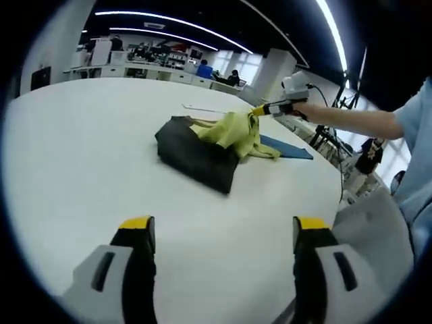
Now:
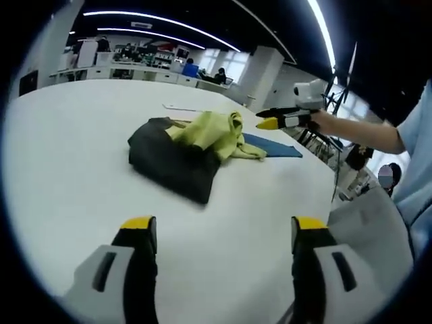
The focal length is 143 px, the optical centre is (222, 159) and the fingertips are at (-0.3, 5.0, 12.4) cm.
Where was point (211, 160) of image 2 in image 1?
[232, 157]
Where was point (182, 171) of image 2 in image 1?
[207, 166]
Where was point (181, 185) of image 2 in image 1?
[207, 178]
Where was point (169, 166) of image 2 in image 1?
[196, 161]
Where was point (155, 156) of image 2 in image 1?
[184, 152]
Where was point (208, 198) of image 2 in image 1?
[229, 190]
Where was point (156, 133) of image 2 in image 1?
[185, 131]
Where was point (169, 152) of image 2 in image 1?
[196, 149]
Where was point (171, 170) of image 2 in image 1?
[198, 165]
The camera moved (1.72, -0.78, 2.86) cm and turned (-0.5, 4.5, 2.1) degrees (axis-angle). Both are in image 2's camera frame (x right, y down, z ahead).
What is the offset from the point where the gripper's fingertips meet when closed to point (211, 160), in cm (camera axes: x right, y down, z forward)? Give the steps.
Match in image 1: (232, 157)
Lens distortion: small
Corrected for the turn = (232, 157) rotated by (0.5, -4.5, -2.1) degrees = (221, 156)
Disparity in x = 221 - 211 = 10 px
Pixels from centre = 221 - 222 = -1 px
Depth = (focal length * move right - pixels from centre * move ahead) / disparity = (143 * 1.72 - (-1) * 2.86) / 10 = (245.96 - (-2.86)) / 10 = 248.82 / 10 = 24.9 cm
Right of the camera: about -1.8 cm
Down from the camera: about 0.3 cm
Offset = (right, down, depth) - fingertips = (-1.8, 0.3, 24.9) - (-0.3, 5.0, 12.4) = (-1.5, -4.7, 12.5) cm
Would the fingertips close on that exact spot? no
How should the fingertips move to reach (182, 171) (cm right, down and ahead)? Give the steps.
Match in image 1: (207, 166)
Lens distortion: too large to triangulate
Depth: about 19.5 cm
Right of the camera: about -5.6 cm
Down from the camera: about 1.8 cm
Offset = (right, down, depth) - fingertips = (-5.6, 1.8, 19.5) - (-0.3, 5.0, 12.4) = (-5.3, -3.2, 7.1) cm
Would the fingertips close on that exact spot? no
